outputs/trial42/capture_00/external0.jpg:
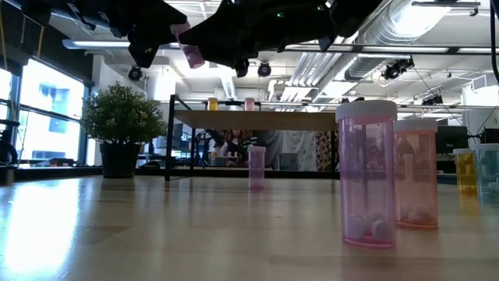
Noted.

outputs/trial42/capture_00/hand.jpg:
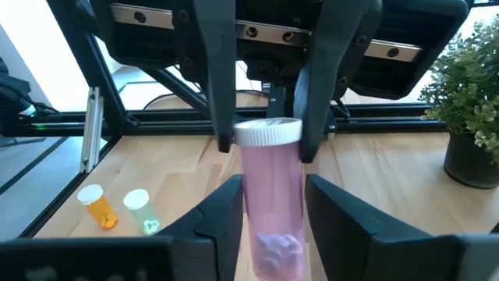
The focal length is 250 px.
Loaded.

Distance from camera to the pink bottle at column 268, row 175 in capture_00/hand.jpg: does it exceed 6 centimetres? Yes.
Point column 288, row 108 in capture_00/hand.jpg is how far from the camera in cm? 48.3 centimetres.
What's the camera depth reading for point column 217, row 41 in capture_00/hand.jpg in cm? 10.8 centimetres.
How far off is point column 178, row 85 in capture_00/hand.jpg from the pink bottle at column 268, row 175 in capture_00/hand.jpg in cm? 38.9 centimetres.
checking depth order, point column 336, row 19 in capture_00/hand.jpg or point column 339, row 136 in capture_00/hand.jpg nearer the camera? Point column 336, row 19 in capture_00/hand.jpg.
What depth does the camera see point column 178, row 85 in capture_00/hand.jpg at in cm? 44.4 centimetres.
